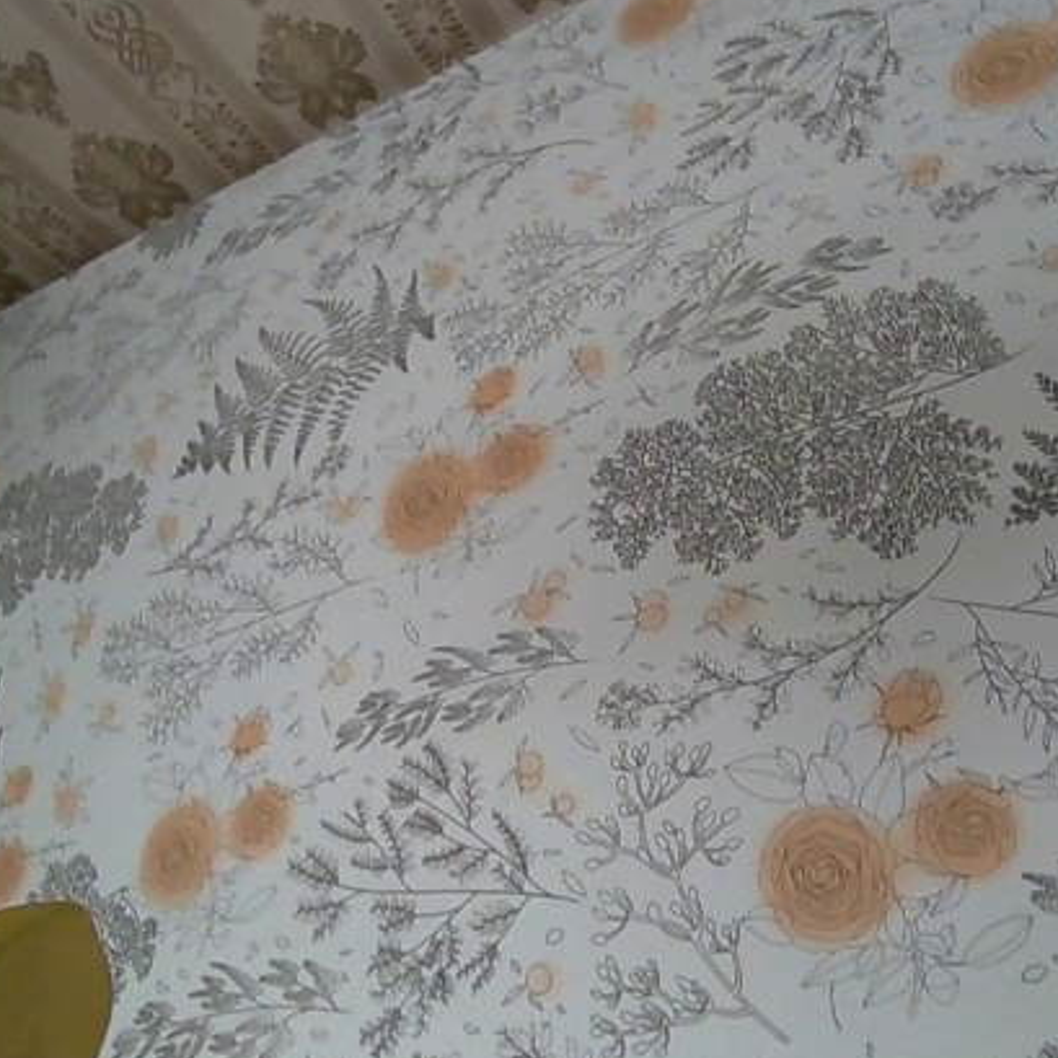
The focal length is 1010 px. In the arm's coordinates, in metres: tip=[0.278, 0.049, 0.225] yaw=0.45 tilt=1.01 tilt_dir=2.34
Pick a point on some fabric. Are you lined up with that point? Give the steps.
Fabric: pixel (606, 604)
Spot straight below the gripper: (963, 1038)
Gap right in the image ~ -0.096 m
Gap up in the image ~ 0.145 m
Image right, in the arm's axes = (cos(yaw), sin(yaw)) = (cos(0.45), sin(0.45)) = (0.900, 0.435)
Image up, in the arm's axes = (-sin(yaw), cos(yaw)) = (-0.435, 0.900)
Move = gap right * image right + gap up * image up = -0.096 * (0.900, 0.435) + 0.145 * (-0.435, 0.900) = (-0.149, 0.089) m
Goal = tip + move = (0.278, 0.049) + (-0.149, 0.089) = (0.129, 0.138) m
Distance to move = sqrt((-0.149)**2 + 0.089**2) = 0.174 m
Lined up (within 0.02 m)? 0.174 >= 0.02, so no
